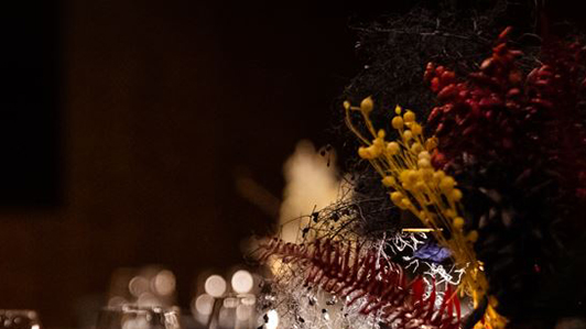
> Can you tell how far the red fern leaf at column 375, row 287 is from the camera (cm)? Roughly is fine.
98cm
